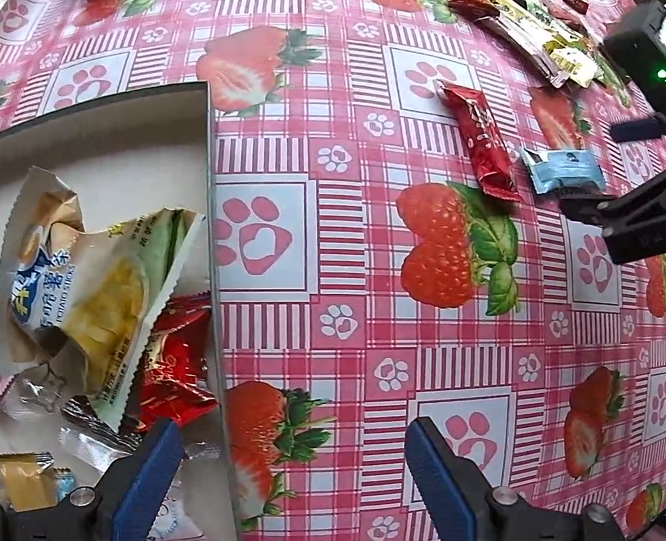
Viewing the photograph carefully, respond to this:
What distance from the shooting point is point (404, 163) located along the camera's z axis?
0.227 meters

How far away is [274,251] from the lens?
20.3cm

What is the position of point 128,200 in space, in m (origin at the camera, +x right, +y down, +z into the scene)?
(-0.120, -0.046, 0.190)

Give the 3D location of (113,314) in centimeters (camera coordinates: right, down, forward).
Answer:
(-9.6, 1.7, 13.8)

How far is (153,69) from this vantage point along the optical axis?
0.703 ft

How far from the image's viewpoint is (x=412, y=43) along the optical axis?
0.828 ft

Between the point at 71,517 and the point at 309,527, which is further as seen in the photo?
the point at 309,527

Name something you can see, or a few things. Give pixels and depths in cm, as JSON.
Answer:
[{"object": "worktop", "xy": [360, 293], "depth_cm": 20.6}, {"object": "white tray", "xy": [78, 162], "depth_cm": 18.8}]

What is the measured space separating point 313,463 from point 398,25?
0.334 metres

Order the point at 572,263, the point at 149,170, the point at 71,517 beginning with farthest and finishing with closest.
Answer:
the point at 572,263 > the point at 149,170 > the point at 71,517

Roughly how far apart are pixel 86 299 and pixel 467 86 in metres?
0.294

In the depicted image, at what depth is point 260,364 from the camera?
0.190m

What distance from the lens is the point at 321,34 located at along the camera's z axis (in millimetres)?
240

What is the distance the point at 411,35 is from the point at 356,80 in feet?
0.274

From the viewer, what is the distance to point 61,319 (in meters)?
0.114

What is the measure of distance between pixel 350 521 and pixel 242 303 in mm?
146

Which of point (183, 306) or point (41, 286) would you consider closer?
point (41, 286)

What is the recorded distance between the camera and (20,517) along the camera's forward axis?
0.148ft
